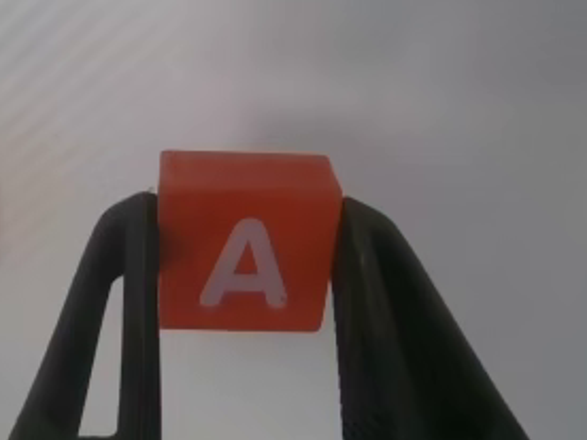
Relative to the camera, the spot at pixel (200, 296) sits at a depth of 12.1 cm.
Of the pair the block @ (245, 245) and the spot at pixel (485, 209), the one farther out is the spot at pixel (485, 209).
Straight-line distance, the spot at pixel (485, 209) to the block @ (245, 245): 8.6 cm.
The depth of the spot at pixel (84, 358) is 8.8 cm.
